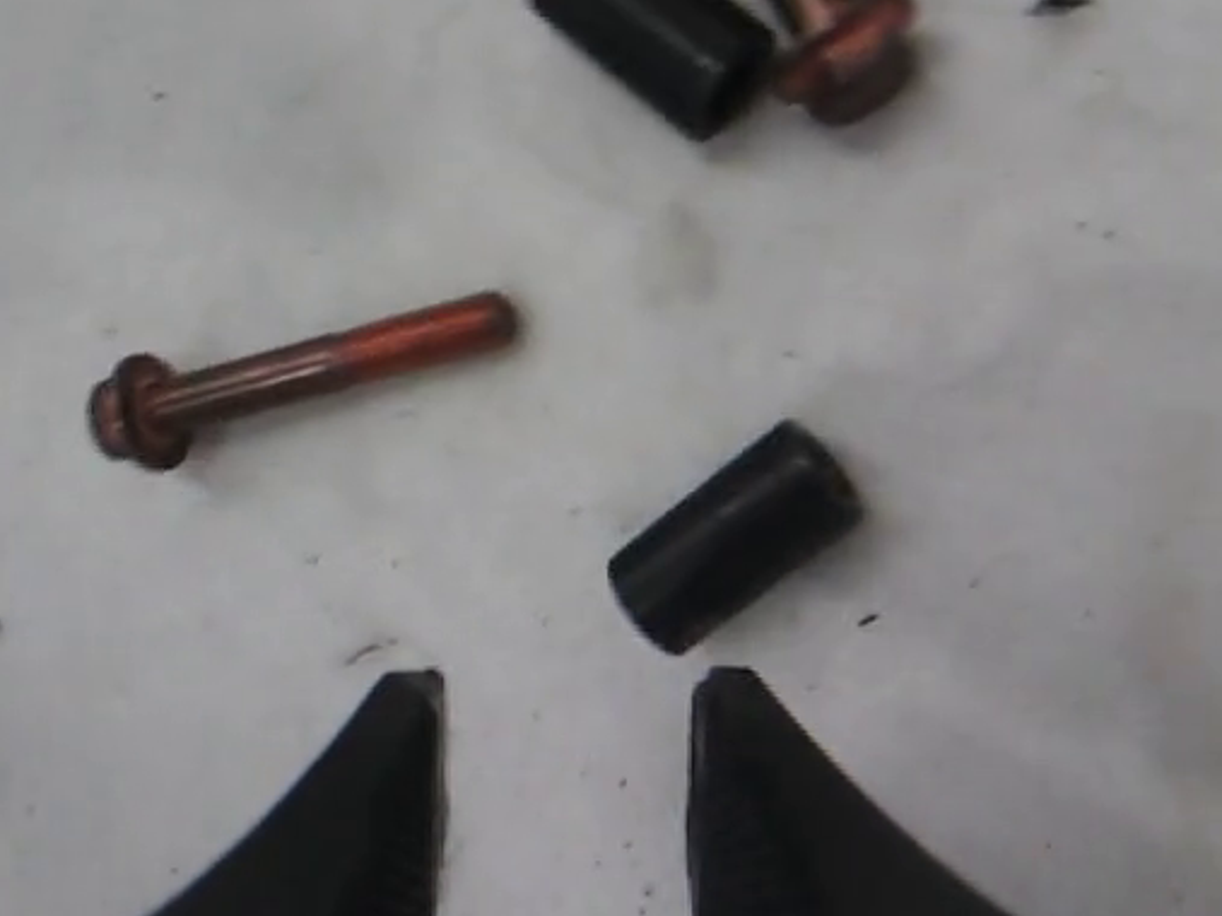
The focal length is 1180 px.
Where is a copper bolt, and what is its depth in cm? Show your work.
Position in the image: (145, 408)
Endpoints: (90, 422), (493, 351)
Size in pixels = sqrt((493 - 90)^2 + (422 - 351)^2) = 409 px
Actual size ≈ 7.0 cm
Depth = focal length * actual size / size in pixels = 1180 * 7.0 / 409 = 20.2 cm
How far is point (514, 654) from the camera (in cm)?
19.2
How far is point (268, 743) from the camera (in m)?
0.208
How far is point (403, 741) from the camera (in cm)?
9.8
